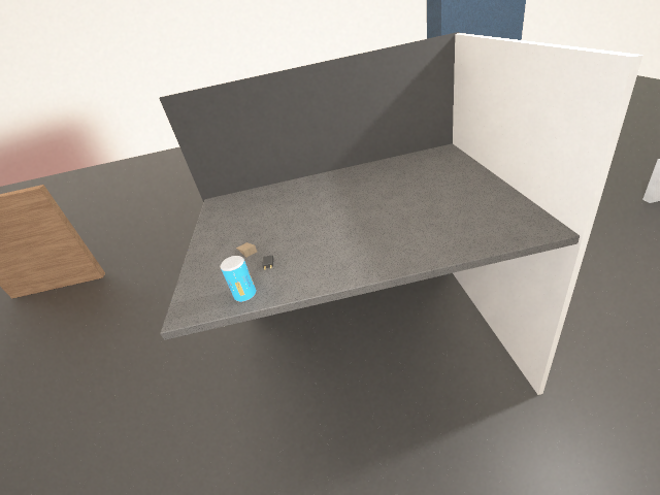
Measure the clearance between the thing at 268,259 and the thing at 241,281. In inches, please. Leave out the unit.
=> 2.9
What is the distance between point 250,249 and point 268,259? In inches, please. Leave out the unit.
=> 3.8
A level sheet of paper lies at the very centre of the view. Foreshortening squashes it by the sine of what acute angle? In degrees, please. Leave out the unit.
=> 35
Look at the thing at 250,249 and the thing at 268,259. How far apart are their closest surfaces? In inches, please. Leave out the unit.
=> 2.6
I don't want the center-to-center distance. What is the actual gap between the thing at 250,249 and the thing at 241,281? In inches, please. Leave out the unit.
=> 6.3
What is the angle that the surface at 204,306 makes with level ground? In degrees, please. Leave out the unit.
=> 0
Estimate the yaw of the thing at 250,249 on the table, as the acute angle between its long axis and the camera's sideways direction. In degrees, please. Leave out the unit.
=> 54
